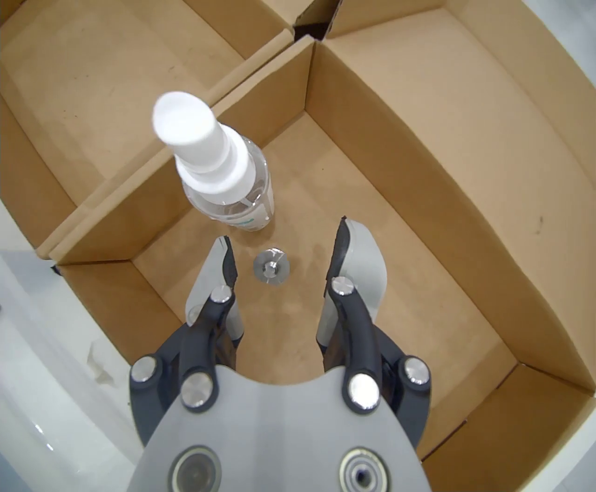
**How much distance separates the camera from the spot at <408, 361>? Answer in a sentence.**
The distance between the lens and the spot at <408, 361> is 3 inches.

**If I'm looking through this camera, how far away is the spot at <419, 158>? Answer in a sentence.**
The spot at <419, 158> sits 5 inches from the camera.

**I want to know how far the spot at <125, 151> is from the camera. Answer in a sentence.**
From the lens, the spot at <125, 151> is about 7 inches away.

**Tell me how far into the scene the spot at <123, 320> sits, measured from the camera. Answer in a sentence.**
In camera coordinates, the spot at <123, 320> has a depth of 5 inches.

**is the spot at <470, 76> more distant from the lens than the spot at <125, 44>**
No.

**Using depth, how far is the spot at <470, 76> from the spot at <408, 361>? Answer in a sentence.**
The distance from the spot at <470, 76> to the spot at <408, 361> is 9 inches.

**Kindly provide the distance between the spot at <419, 158> and the spot at <494, 372>. Answer in a sentence.**
The distance from the spot at <419, 158> to the spot at <494, 372> is 8 inches.

